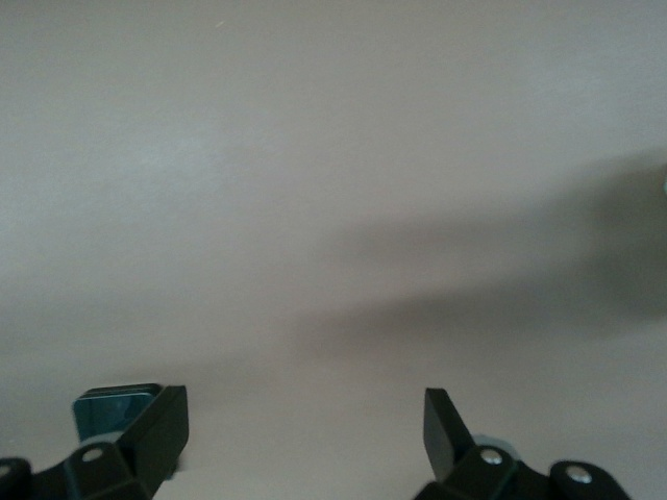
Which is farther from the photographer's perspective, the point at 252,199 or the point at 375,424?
the point at 375,424

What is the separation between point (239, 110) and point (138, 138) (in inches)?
3.28

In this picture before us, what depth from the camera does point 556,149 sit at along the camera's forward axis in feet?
1.016

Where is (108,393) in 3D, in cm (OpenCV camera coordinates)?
(-19.2, 12.0, 33.7)

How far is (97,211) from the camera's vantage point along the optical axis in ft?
1.064

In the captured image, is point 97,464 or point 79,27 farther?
point 79,27

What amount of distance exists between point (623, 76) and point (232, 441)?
43.1 cm

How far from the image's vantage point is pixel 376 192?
1.041 ft

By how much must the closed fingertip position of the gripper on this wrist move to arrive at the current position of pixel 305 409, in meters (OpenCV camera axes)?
(-0.015, 0.076, 0.182)

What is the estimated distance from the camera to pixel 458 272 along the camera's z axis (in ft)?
1.067

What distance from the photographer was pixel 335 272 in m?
0.327

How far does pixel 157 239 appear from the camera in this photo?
1.071 ft

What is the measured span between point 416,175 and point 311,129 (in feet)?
0.292

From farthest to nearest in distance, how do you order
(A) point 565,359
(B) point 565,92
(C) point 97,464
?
(A) point 565,359
(B) point 565,92
(C) point 97,464

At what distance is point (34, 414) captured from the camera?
352 mm

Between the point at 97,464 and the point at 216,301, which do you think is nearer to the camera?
the point at 97,464

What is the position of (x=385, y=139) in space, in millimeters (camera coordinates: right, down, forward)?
(38, -87, 311)

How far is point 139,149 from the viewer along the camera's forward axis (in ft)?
1.037

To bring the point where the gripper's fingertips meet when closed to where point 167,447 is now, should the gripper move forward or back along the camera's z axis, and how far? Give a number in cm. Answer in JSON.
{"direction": "back", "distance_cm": 3.2}

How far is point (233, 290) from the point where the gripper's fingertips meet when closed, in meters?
0.185

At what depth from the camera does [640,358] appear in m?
0.333

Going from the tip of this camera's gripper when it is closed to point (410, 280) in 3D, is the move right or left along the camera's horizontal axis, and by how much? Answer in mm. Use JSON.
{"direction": "right", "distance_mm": 71}

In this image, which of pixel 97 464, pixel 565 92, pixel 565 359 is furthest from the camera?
pixel 565 359

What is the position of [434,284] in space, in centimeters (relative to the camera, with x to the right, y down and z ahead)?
(7.9, 2.7, 32.7)

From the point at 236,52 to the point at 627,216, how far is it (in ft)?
1.085

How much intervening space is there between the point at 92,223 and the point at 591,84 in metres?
0.406

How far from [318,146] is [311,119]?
0.069 feet
